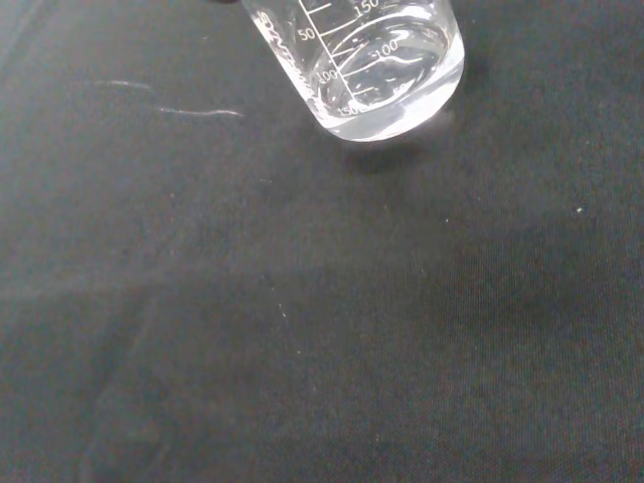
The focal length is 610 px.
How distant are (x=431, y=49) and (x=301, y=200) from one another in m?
0.073

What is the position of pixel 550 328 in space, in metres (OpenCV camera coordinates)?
(0.062, 0.024, 0.169)

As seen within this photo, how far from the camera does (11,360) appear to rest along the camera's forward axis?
0.265 metres

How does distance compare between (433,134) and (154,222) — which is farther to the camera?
(154,222)

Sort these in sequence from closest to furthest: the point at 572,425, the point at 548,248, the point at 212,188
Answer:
1. the point at 572,425
2. the point at 548,248
3. the point at 212,188

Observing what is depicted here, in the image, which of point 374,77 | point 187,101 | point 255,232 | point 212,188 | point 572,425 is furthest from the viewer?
point 187,101

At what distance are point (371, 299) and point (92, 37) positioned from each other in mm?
311

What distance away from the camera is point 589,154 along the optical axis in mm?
193

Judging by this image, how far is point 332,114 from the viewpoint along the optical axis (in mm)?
230

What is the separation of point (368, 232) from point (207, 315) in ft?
0.221

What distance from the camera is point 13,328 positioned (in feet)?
0.908

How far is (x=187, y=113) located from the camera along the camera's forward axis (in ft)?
1.015

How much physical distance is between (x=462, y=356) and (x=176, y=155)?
17.7 cm

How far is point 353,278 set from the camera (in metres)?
0.207

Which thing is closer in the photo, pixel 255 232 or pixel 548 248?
pixel 548 248

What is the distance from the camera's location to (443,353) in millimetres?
178

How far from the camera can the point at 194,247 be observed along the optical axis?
25.2cm

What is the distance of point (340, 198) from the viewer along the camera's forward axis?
0.230 m

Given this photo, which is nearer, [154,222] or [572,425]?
[572,425]

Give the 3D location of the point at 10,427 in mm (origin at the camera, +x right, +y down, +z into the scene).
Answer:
(-123, 73, 243)

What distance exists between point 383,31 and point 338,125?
0.039 meters

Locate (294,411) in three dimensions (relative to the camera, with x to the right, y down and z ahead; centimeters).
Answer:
(-0.9, 5.2, 19.0)

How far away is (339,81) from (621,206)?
0.332ft
